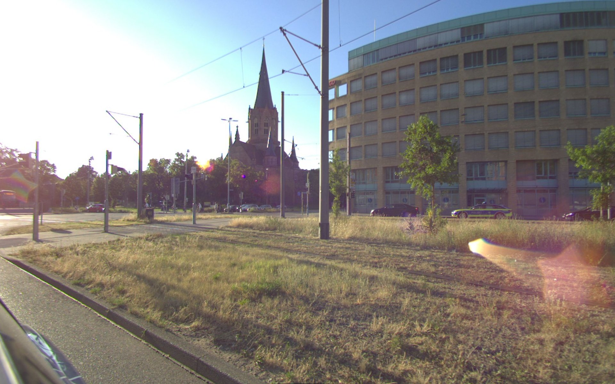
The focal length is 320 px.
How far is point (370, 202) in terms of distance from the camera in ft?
161

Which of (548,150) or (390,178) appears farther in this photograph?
(390,178)

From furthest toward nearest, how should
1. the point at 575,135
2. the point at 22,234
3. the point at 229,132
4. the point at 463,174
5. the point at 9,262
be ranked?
the point at 229,132
the point at 575,135
the point at 22,234
the point at 463,174
the point at 9,262

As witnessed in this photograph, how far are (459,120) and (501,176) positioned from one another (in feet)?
28.7

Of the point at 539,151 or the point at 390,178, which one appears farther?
the point at 390,178

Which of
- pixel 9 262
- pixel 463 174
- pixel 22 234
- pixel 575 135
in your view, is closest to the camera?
pixel 9 262

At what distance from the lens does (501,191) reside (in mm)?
39927

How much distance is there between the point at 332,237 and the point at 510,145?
123 feet

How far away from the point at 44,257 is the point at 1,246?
421cm

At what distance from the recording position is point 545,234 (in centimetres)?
796

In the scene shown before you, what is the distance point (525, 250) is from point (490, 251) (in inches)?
29.6

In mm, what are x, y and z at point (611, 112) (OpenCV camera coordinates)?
(36395, -8980, 37639)

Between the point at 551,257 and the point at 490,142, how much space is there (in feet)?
126

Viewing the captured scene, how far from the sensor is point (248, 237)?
40.6 ft

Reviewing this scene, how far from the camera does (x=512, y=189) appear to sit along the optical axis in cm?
3937

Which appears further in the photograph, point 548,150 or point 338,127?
point 338,127

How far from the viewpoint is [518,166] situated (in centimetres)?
3992

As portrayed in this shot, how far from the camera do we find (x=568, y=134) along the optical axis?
38.4m

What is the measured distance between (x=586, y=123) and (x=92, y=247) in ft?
163

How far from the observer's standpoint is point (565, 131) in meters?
38.2

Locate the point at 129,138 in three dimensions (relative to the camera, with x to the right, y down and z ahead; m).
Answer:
(-11.65, -3.47, 21.50)

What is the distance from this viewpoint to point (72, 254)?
7.82 m

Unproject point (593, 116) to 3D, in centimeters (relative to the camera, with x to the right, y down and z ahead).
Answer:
(3435, -860, 3781)
